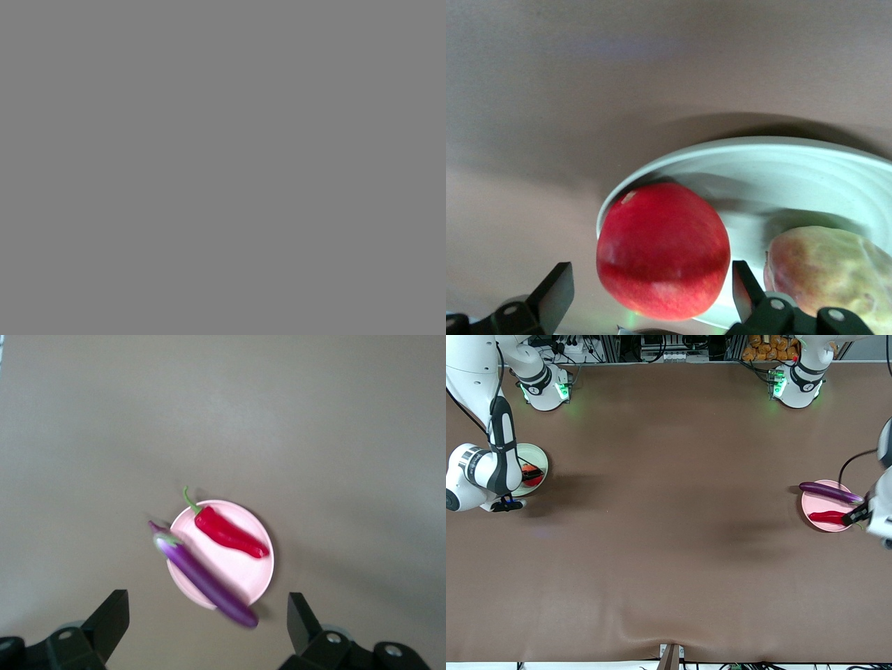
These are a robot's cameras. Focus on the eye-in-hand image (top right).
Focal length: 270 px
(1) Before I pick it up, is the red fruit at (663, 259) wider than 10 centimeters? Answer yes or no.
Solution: no
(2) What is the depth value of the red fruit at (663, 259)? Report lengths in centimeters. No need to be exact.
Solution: Estimated at 13 centimeters.
